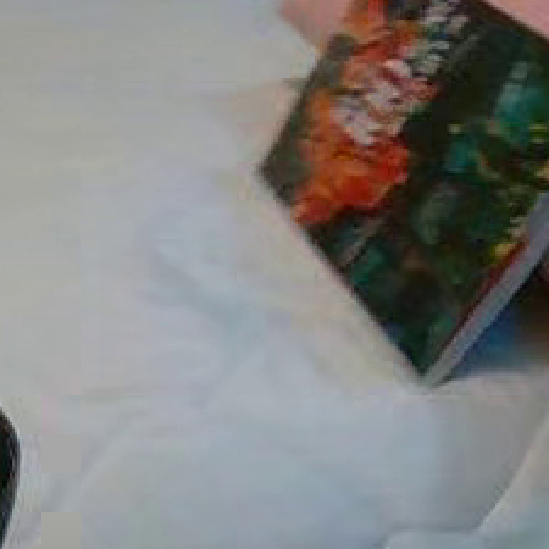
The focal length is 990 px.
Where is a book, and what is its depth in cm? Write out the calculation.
Position in the image: (435, 159)
Opposite edges: (341, 271), (523, 27)
Size in the image = √((523 - 341)² + (271 - 27)²) = 304 px
Physical size ≈ 13.6 cm
Depth = focal length · physical size / size in the image = 990 · 13.6 / 304 = 44.3 cm
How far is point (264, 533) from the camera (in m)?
0.379
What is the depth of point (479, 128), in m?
0.422
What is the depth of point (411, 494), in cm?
39.2
